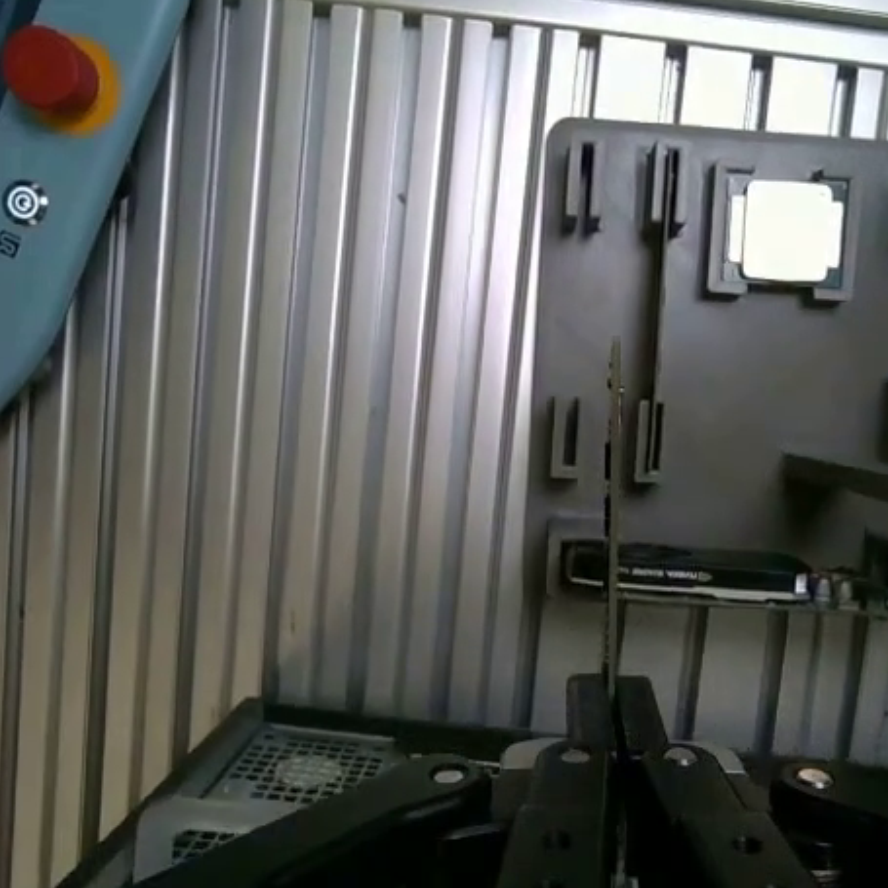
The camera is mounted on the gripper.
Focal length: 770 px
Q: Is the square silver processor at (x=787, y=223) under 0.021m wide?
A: no
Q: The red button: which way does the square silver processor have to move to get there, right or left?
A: left
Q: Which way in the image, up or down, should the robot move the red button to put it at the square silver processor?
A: down
